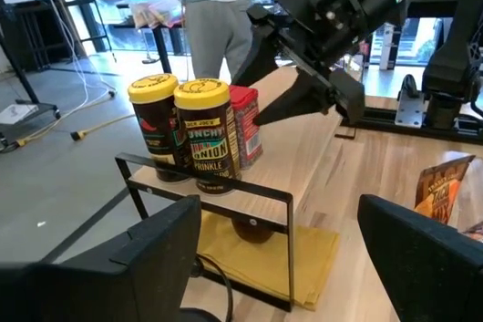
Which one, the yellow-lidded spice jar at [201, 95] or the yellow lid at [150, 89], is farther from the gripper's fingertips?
yellow lid
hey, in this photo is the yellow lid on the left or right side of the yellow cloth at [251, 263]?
left
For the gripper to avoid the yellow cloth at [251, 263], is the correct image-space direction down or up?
up
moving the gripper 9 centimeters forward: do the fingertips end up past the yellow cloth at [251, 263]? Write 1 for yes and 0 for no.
0
